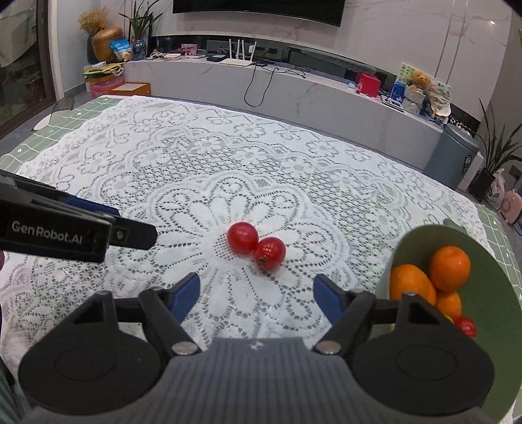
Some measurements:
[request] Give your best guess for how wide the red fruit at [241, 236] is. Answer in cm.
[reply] 3.1
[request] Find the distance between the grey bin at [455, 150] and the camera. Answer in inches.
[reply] 37.9
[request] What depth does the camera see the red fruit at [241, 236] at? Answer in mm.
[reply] 232
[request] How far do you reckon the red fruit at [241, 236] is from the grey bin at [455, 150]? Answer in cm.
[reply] 137.1
